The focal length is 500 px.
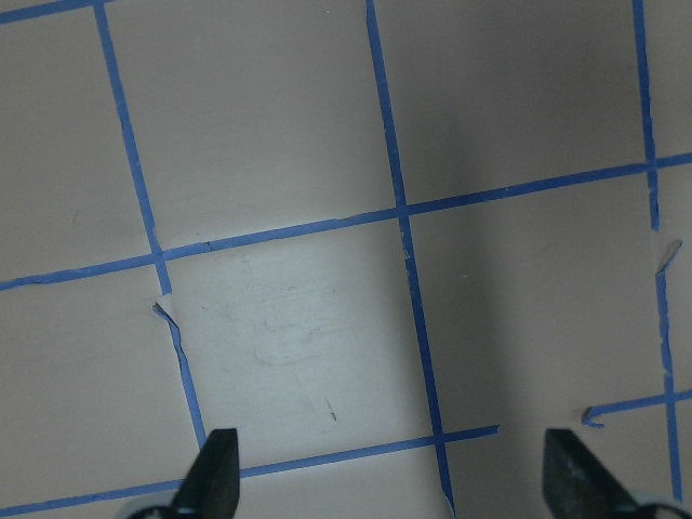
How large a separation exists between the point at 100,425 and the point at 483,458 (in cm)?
40.1

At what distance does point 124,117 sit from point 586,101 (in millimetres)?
433

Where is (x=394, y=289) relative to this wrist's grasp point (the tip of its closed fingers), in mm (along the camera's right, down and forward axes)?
(32, -30, 337)

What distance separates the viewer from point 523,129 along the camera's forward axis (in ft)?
1.552

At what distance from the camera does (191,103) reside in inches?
18.45

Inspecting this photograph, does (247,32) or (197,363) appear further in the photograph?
(197,363)

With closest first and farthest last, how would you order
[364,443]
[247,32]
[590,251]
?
[247,32] → [590,251] → [364,443]

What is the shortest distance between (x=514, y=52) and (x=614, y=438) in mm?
403

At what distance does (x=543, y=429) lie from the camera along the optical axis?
521 millimetres

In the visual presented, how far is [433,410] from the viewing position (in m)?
0.518

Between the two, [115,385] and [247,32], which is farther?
[115,385]

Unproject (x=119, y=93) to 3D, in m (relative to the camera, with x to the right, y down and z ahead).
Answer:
(-0.214, -0.157, 0.467)

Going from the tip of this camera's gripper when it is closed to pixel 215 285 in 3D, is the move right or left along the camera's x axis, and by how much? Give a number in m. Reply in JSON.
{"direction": "left", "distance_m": 0.144}

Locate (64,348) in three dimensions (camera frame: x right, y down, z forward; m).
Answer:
(-0.287, 0.088, 0.505)

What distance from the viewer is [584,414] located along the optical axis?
0.518 meters

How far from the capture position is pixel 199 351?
0.507 m

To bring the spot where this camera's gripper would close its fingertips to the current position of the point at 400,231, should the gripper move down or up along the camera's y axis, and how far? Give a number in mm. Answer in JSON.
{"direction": "up", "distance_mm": 86}

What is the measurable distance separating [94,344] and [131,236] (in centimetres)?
11.8

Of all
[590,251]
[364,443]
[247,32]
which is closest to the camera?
[247,32]

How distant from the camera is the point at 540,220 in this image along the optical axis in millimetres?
487

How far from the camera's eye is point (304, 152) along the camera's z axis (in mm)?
476

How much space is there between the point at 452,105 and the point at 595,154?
5.69 inches

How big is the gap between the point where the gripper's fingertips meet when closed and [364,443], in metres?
0.386

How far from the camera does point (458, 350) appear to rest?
1.665ft

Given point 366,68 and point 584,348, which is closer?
point 366,68

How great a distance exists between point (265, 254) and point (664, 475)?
47.9 cm

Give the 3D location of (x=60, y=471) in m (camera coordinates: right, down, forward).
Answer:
(-0.305, 0.222, 0.526)
